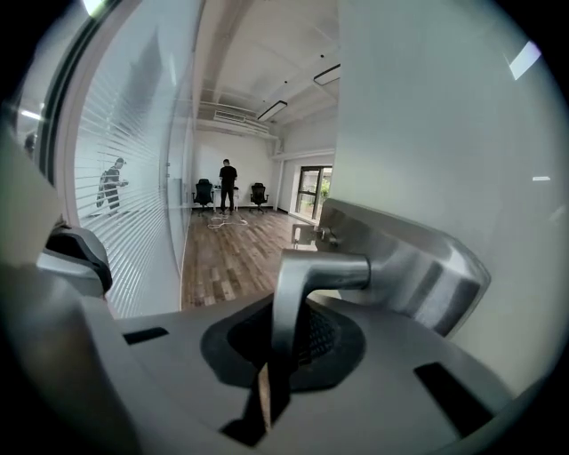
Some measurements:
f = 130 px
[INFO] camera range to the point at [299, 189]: 5.0 m
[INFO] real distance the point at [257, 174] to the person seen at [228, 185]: 1.7 m
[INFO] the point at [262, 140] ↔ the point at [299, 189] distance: 2.5 m
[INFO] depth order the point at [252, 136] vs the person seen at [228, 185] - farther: the point at [252, 136]
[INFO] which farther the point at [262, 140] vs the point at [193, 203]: the point at [262, 140]
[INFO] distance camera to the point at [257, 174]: 5.2 m
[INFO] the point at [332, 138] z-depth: 3.1 m
